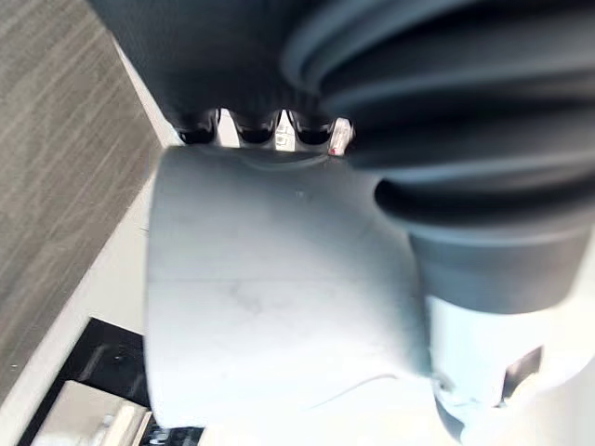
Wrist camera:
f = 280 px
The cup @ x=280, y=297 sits eight centimetres from the camera.
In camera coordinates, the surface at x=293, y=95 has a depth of eight centimetres.
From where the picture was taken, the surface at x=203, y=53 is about seven centimetres away.
